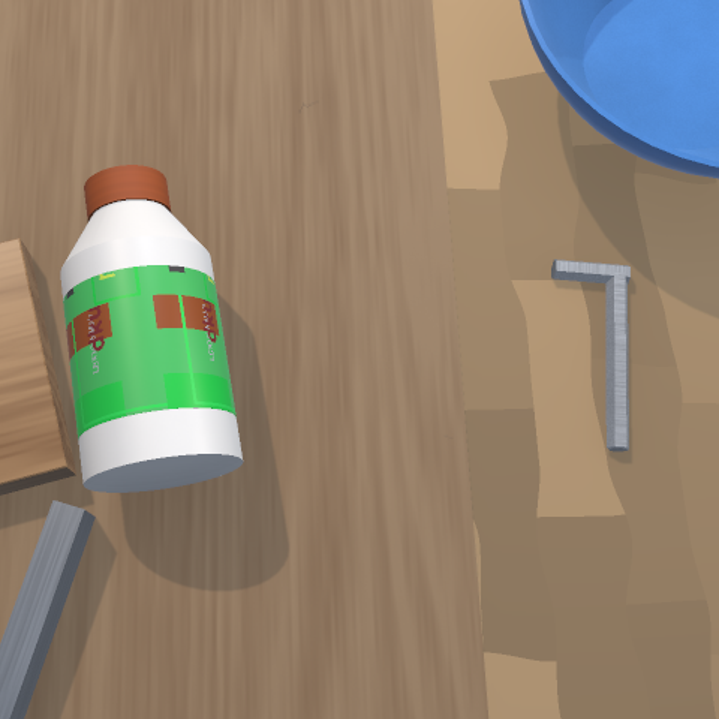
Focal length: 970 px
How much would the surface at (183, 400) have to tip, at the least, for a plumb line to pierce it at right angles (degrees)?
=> about 26 deg
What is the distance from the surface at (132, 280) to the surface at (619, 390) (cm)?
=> about 18 centimetres
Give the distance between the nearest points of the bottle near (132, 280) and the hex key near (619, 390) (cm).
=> about 13 centimetres
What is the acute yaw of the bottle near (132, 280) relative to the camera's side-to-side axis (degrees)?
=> about 79 deg
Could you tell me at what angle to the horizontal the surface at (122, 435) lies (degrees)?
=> about 19 deg
